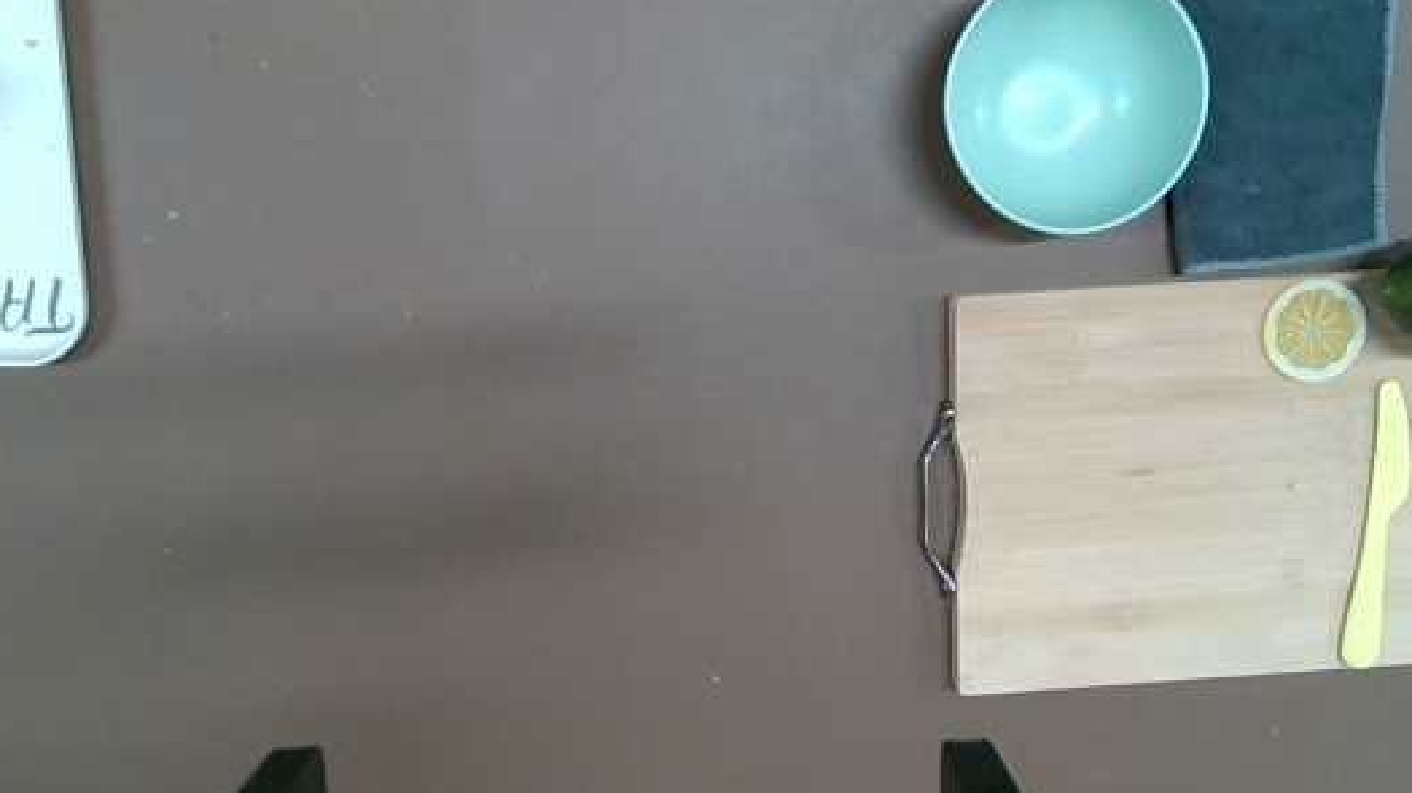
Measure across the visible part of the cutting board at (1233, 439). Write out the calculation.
Real size ≈ 23.3 cm
Edge pixels: (1225, 280), (1246, 672)
Apparent size = √((1246 − 1225)² + (672 − 280)²) = 393 px
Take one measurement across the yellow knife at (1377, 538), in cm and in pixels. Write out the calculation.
Real size ≈ 16.7 cm
Edge pixels: (1358, 668), (1400, 389)
Apparent size = √((1400 − 1358)² + (668 − 389)²) = 282 px
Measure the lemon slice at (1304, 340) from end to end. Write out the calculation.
Real size ≈ 5.7 cm
Edge pixels: (1277, 368), (1351, 294)
Apparent size = √((1351 − 1277)² + (368 − 294)²) = 105 px
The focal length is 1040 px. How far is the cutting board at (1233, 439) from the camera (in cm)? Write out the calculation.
Depth = focal length × real size ÷ apparent size = 1040 × 23.3 ÷ 393 = 61.7 cm
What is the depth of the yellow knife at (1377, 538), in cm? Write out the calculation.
Depth = focal length × real size ÷ apparent size = 1040 × 16.7 ÷ 282 = 61.6 cm
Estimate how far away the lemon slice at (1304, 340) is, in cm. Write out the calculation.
Depth = focal length × real size ÷ apparent size = 1040 × 5.7 ÷ 105 = 56.5 cm
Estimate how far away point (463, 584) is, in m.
0.60
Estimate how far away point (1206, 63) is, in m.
0.56
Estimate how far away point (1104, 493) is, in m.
0.59
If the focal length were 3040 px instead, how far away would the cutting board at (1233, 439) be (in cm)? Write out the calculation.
Depth = focal length × real size ÷ apparent size = 3040 × 23.3 ÷ 393 = 180.2 cm
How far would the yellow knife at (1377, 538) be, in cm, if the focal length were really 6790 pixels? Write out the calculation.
Depth = focal length × real size ÷ apparent size = 6790 × 16.7 ÷ 282 = 402.1 cm
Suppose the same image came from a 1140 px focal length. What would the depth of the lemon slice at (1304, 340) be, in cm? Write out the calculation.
Depth = focal length × real size ÷ apparent size = 1140 × 5.7 ÷ 105 = 61.9 cm
